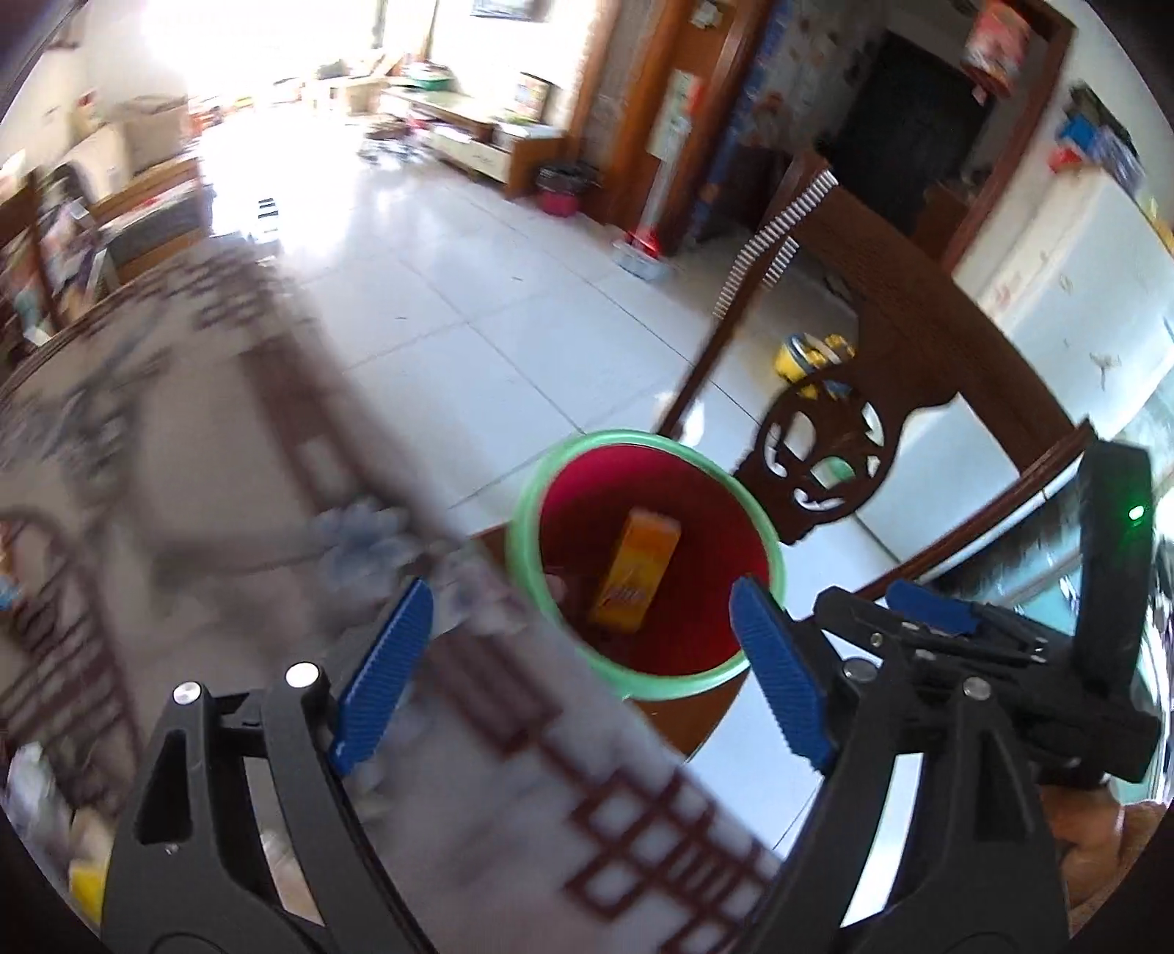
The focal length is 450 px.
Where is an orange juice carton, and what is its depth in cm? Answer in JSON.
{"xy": [633, 580], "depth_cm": 46.3}
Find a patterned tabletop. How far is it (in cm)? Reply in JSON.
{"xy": [221, 470], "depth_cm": 22.9}
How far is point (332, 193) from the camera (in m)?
1.94
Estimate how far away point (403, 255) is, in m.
1.66
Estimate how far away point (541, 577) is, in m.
0.32
